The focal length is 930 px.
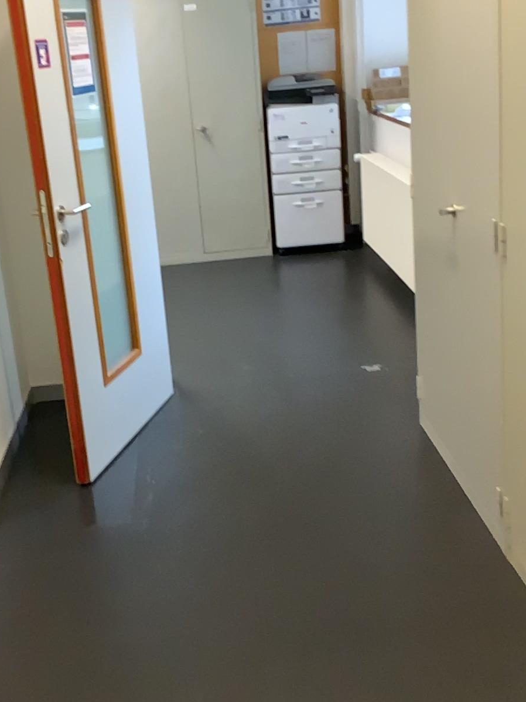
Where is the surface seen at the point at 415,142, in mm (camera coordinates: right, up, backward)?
(505, 688, -3070)

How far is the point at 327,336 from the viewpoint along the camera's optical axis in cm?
493

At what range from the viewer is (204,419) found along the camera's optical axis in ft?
12.8

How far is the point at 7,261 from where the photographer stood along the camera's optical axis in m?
3.83

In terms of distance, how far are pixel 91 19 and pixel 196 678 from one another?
2336mm

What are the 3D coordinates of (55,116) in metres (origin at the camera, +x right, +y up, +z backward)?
(-0.69, 0.78, -3.05)

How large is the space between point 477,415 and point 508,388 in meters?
0.30

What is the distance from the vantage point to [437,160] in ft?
9.87

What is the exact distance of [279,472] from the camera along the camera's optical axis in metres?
3.40

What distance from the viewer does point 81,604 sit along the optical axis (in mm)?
2685

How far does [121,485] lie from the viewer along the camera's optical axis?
3.39 m

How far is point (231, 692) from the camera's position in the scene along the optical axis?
90.3 inches

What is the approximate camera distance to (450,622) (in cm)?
250

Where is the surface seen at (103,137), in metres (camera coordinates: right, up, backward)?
(-0.63, 0.84, -3.61)
